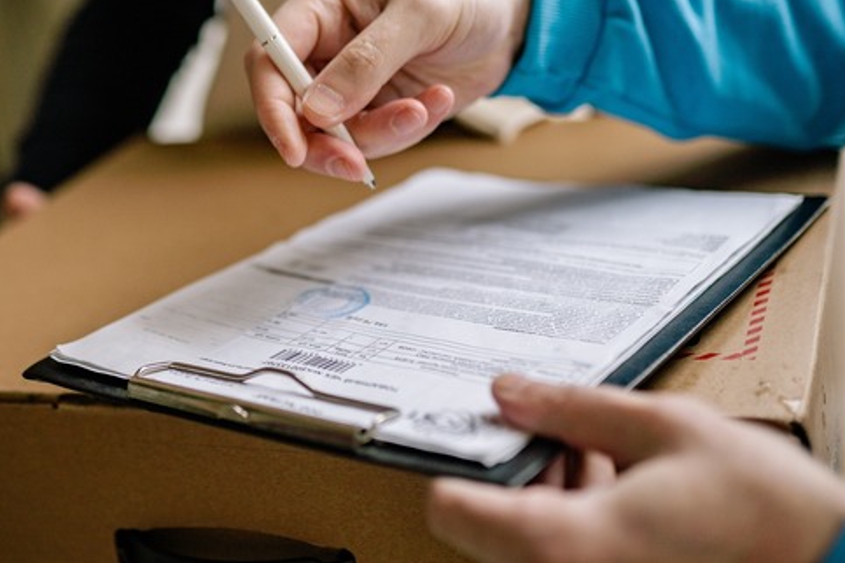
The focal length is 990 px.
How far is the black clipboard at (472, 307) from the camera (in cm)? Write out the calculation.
Edges: (26, 372), (824, 197)
Physical span ~ 28.3 cm
Apparent span = sqrt((824 - 26)**2 + (372 - 197)**2) = 817 px
Depth = focal length * physical span / apparent span = 990 * 28.3 / 817 = 34.3 cm
